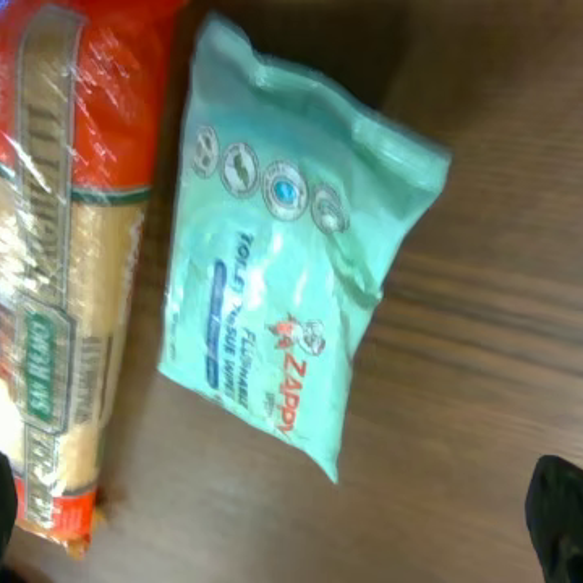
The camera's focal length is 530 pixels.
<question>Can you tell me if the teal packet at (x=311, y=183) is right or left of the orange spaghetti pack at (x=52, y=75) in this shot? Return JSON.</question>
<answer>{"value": "right"}</answer>
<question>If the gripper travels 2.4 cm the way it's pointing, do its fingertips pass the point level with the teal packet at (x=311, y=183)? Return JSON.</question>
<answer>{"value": false}</answer>
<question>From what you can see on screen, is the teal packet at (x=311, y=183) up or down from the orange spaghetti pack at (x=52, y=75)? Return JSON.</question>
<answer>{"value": "down"}</answer>
